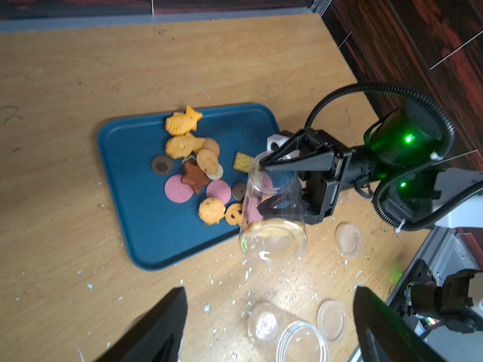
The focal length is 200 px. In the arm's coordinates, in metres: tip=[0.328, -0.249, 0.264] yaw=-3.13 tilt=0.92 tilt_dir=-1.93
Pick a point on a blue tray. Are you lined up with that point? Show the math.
Blue tray: at (145, 225)
Going straight down, the gripper lands at: (196, 276)
Offset right in the picture ≈ -0.079 m
Offset up in the picture ≈ 0.064 m
Picture right, in the arm's axes = (cos(yaw), sin(yaw)) = (cos(-3.13), sin(-3.13)) = (-1.000, -0.012)
Picture up, in the arm's axes = (-sin(yaw), cos(yaw)) = (0.012, -1.000)
Move = offset right × picture right + offset up × picture up = -0.079 × (-1.000, -0.012) + 0.064 × (0.012, -1.000) = (0.080, -0.063) m
New position = tip + move = (0.328, -0.249) + (0.080, -0.063) = (0.408, -0.312) m
Distance to move = √(0.080² + (-0.063)²) = 0.102 m
Lined up (within 0.02 m)? 0.102 ≥ 0.02, so no
